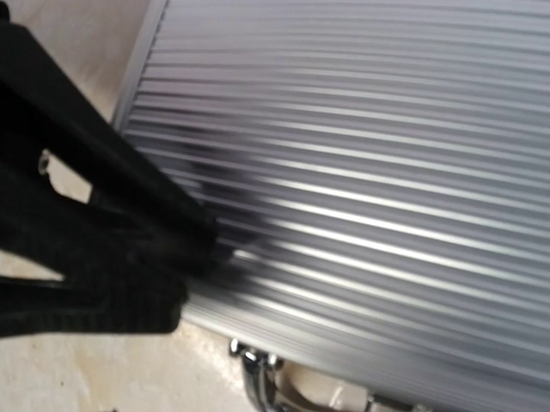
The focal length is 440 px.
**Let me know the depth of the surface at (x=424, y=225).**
approx. 3.5 inches

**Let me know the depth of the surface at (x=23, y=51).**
approx. 3.7 inches

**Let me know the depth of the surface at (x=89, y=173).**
approx. 3.8 inches

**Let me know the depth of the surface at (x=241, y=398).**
approx. 6.6 inches

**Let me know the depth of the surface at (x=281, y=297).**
approx. 3.9 inches

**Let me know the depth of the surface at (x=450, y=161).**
approx. 3.5 inches

